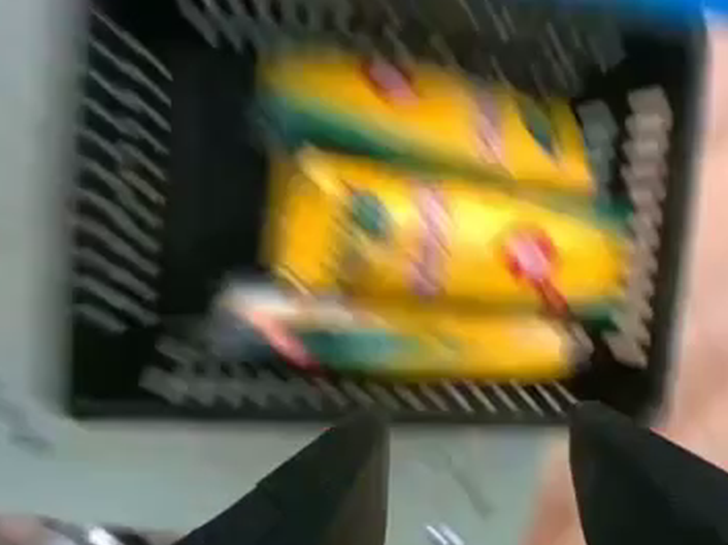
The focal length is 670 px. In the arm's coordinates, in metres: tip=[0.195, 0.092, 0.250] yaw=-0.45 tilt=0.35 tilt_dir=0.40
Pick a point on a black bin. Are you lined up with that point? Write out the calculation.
Black bin: at (186, 139)
Where the gripper would land: (389, 348)
Offset right in the picture: about -0.056 m
Offset up in the picture: about 0.062 m
Picture right, in the arm's axes = (cos(yaw), sin(yaw)) = (cos(-0.45), sin(-0.45)) = (0.900, -0.435)
Picture up, in the arm's axes = (-sin(yaw), cos(yaw)) = (0.435, 0.900)
Move = offset right * picture right + offset up * picture up = -0.056 * (0.900, -0.435) + 0.062 * (0.435, 0.900) = (-0.023, 0.080) m
Target = tip + move = (0.195, 0.092) + (-0.023, 0.080) = (0.172, 0.172) m
Distance to move = sqrt((-0.023)^2 + 0.080^2) = 0.083 m
Lined up (within 0.02 m)? 0.083 >= 0.02, so no
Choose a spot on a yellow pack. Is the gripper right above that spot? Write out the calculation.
Yellow pack: at (411, 114)
Where the gripper would land: (389, 348)
Offset right in the picture: about 0.008 m
Offset up in the picture: about 0.067 m
Picture right, in the arm's axes = (cos(yaw), sin(yaw)) = (cos(-0.45), sin(-0.45)) = (0.900, -0.435)
Picture up, in the arm's axes = (-sin(yaw), cos(yaw)) = (0.435, 0.900)
Move = offset right * picture right + offset up * picture up = 0.008 * (0.900, -0.435) + 0.067 * (0.435, 0.900) = (0.036, 0.057) m
Target = tip + move = (0.195, 0.092) + (0.036, 0.057) = (0.231, 0.149) m
Distance to move = sqrt(0.036^2 + 0.057^2) = 0.067 m
Lined up (within 0.02 m)? 0.067 >= 0.02, so no
